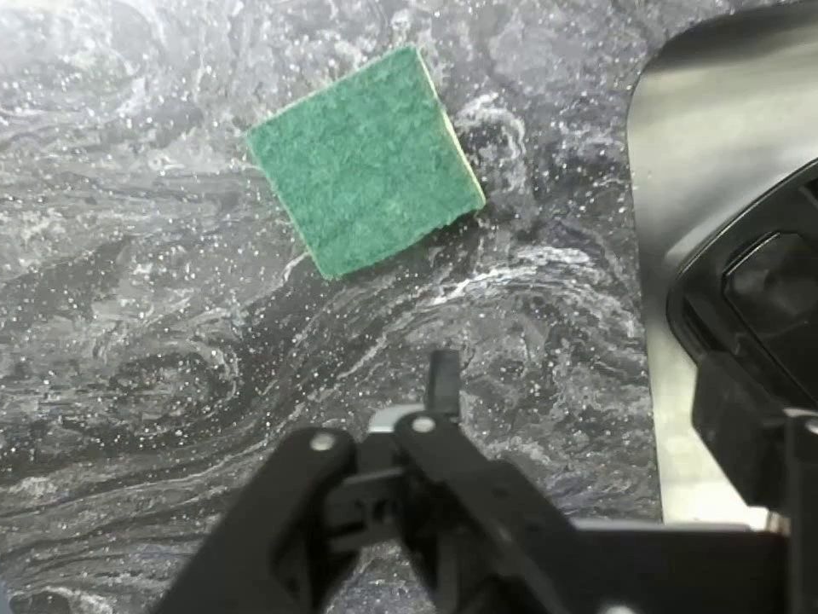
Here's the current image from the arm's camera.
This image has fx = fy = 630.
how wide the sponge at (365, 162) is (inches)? 3.0
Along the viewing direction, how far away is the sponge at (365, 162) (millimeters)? 255
